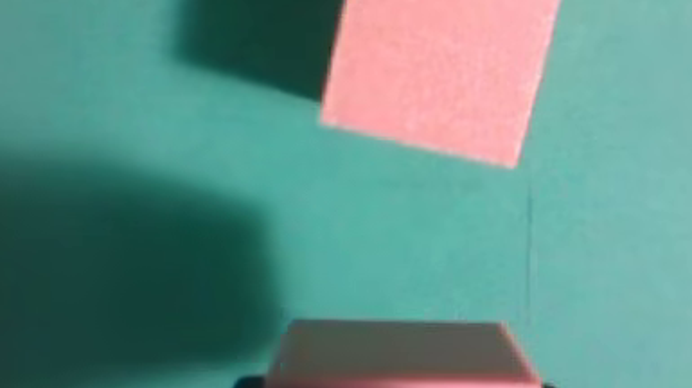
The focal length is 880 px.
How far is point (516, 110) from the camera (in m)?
0.13
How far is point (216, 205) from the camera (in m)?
0.16
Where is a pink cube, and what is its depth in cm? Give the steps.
Location: (450, 13)
Endpoints: (343, 17), (542, 66)
Size in the image = √((542 − 343)² + (66 − 17)²) = 205 px
Real size ≈ 3.0 cm
Distance = focal length × real size / size in the image = 880 × 3.0 / 205 = 12.9 cm
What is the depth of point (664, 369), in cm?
17.4
